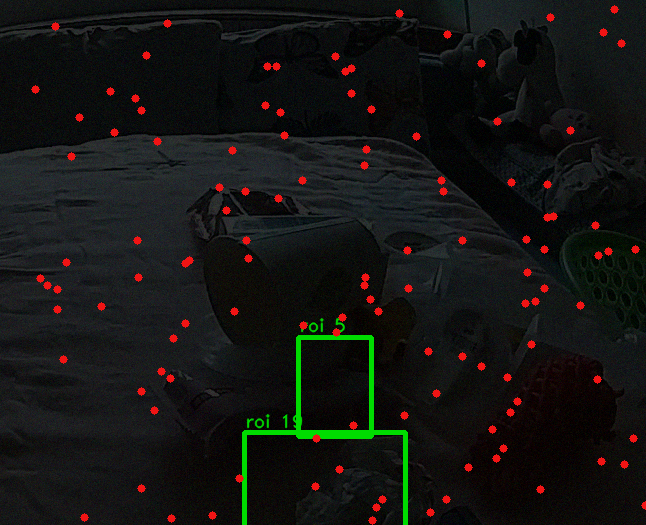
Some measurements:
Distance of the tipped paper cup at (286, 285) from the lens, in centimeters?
26.9
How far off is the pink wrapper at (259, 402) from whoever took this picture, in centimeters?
25.1
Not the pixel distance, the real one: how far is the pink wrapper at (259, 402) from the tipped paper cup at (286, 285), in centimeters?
5.8
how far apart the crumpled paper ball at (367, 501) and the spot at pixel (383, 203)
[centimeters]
42.2
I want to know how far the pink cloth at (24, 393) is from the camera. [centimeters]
27.1
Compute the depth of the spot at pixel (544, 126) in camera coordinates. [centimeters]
134.2
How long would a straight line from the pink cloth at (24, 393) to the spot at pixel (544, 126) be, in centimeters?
137.7
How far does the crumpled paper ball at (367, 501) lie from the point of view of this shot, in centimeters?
18.6
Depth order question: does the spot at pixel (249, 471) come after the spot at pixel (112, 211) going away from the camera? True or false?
false
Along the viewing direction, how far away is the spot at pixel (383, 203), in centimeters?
57.9
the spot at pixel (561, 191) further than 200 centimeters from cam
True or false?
false
